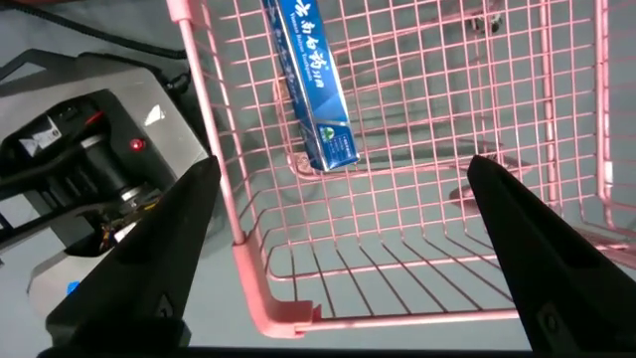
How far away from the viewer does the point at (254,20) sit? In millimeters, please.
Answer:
859 millimeters.
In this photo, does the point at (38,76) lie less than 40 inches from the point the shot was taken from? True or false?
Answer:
True.
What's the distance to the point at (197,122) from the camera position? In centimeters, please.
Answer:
It's 80 centimeters away.
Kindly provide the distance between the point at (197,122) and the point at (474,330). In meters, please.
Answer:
Just about 1.04 meters.
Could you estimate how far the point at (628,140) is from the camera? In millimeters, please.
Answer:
919 millimeters or so.
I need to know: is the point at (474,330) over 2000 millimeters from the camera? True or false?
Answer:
False.
